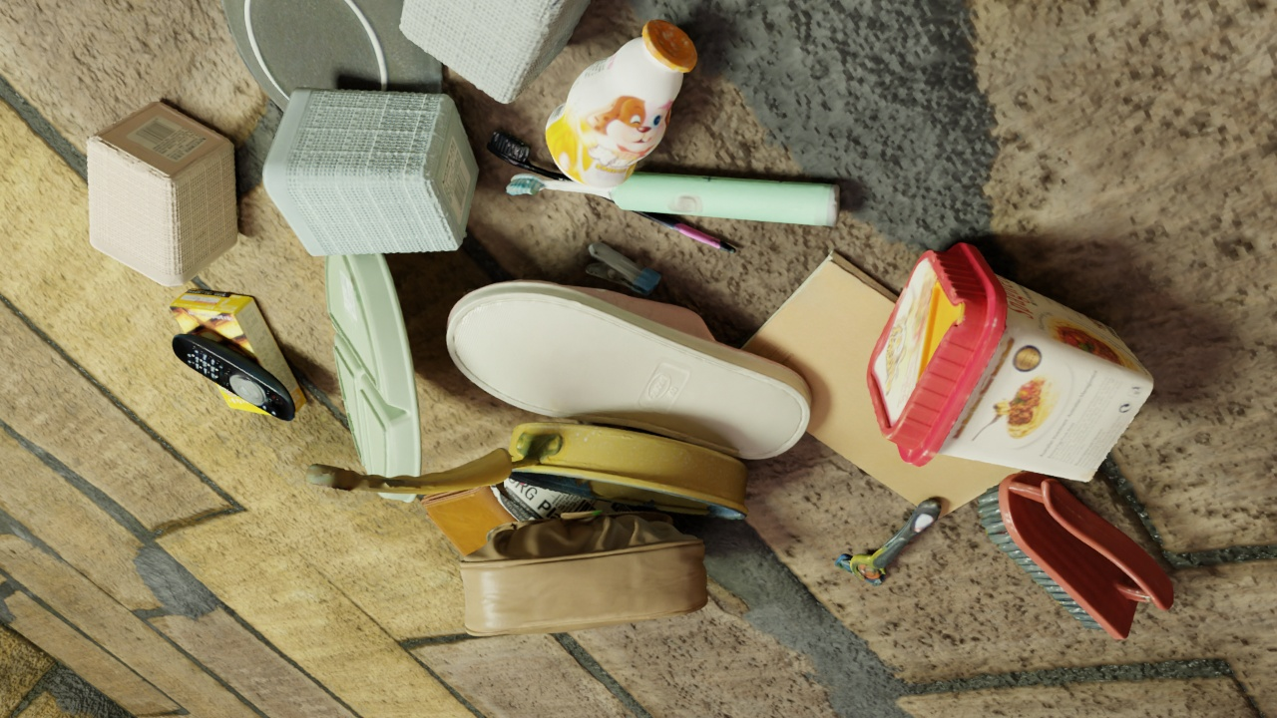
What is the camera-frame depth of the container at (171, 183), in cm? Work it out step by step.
Edges: (162, 102), (162, 286)
True span across the line of sight ≈ 15.1 cm
Span in pixels = 286 − 102 = 184 px
Focal length ≈ 920 px
Depth = focal length × true span / span in pixels = 920 × 15.1 / 184 = 75.5 cm
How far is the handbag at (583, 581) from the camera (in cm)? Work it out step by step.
Edges: (463, 586), (703, 557)
True span across the line of sight ≈ 20.7 cm
Span in pixels = √((703 − 463)² + (586 − 557)²) = 242 px
Depth = focal length × true span / span in pixels = 920 × 20.7 / 242 = 78.7 cm
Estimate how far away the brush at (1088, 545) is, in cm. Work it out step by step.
Edges: (1017, 473), (1166, 610)
True span across the line of sight ≈ 14.3 cm
Span in pixels = √((1166 − 1017)² + (610 − 473)²) = 202 px
Depth = focal length × true span / span in pixels = 920 × 14.3 / 202 = 65.1 cm
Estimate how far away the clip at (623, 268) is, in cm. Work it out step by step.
Edges: (586, 248), (658, 283)
True span across the line of sight ≈ 5.8 cm
Span in pixels = √((658 − 586)² + (283 − 248)²) = 80 px
Depth = focal length × true span / span in pixels = 920 × 5.8 / 80 = 66.7 cm
